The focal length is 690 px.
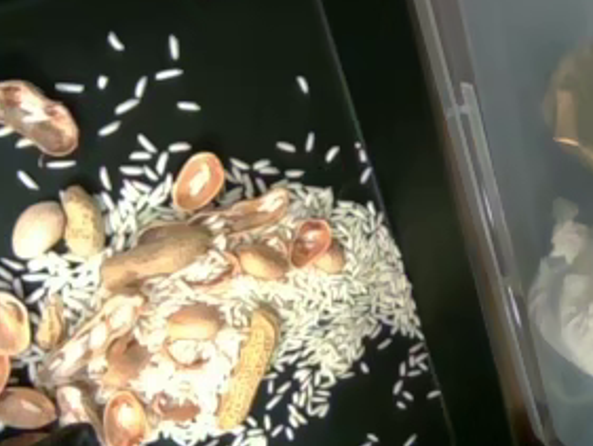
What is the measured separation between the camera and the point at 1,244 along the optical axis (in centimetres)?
21.3

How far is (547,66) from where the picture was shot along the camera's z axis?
0.25m

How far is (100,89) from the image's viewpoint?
20.9 centimetres

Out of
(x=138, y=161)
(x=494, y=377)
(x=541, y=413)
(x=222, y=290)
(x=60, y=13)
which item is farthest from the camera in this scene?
(x=541, y=413)

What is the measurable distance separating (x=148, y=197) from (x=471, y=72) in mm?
121

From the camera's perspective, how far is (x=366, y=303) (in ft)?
0.89

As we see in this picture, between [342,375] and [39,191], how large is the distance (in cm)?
13.1

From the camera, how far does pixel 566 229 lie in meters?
0.27

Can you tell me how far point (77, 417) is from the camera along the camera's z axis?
235mm

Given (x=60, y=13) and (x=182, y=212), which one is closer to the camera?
(x=60, y=13)

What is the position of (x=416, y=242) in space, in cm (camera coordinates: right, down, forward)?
(4.8, 0.8, 26.8)

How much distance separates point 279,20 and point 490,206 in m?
0.11

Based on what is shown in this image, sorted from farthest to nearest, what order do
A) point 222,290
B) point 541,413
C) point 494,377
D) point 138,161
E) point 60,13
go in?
point 541,413
point 494,377
point 222,290
point 138,161
point 60,13

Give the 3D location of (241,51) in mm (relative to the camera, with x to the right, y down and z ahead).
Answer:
(-16, -53, 220)

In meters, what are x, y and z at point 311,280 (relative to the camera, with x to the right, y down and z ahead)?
(0.006, 0.021, 0.255)

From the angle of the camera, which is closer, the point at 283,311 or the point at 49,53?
the point at 49,53

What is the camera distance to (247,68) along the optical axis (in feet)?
0.73

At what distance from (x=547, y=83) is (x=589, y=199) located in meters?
0.05

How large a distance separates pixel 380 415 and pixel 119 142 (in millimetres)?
157

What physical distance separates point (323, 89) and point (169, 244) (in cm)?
7.1

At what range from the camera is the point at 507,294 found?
0.30m

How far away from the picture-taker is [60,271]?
0.22m

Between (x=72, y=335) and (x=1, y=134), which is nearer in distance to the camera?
(x=1, y=134)
